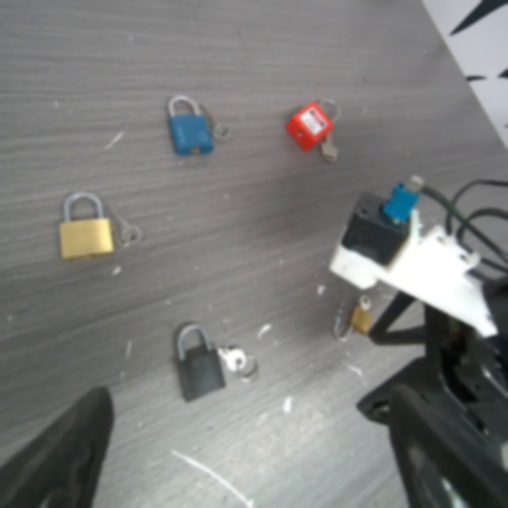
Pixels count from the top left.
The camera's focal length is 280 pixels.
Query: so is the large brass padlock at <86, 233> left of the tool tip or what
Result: Yes.
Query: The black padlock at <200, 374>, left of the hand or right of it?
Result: left
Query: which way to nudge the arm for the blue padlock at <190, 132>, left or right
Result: left
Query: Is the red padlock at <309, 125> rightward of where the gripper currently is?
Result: Yes.
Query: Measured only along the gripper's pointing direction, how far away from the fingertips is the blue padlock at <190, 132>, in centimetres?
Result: 23.6
